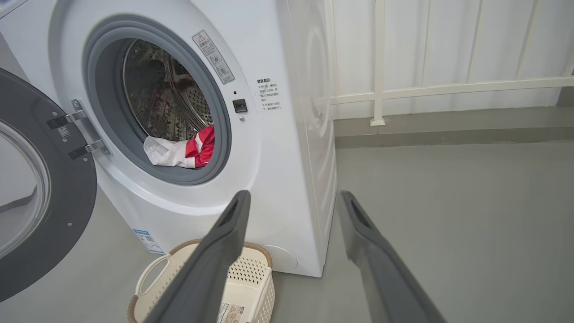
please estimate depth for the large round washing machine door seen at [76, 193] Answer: 46.4 cm
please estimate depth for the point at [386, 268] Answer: 6.8 cm
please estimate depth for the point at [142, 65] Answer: 62.1 cm
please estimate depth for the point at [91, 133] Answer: 48.2 cm
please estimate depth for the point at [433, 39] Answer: 94.1 cm
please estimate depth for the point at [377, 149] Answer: 107.0 cm
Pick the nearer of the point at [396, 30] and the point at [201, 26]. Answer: the point at [201, 26]
